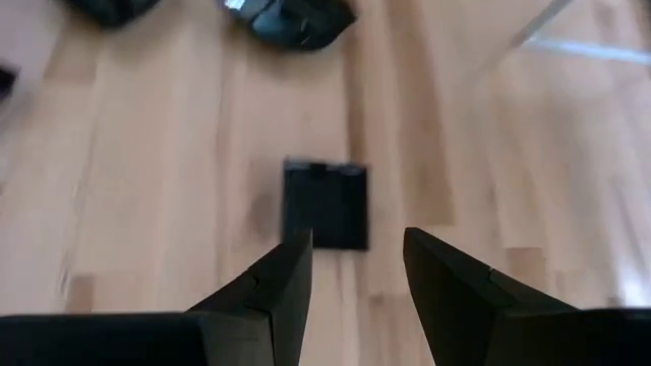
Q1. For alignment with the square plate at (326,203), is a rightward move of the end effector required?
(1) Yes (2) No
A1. 2

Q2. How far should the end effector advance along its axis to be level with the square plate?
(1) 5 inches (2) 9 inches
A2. 1

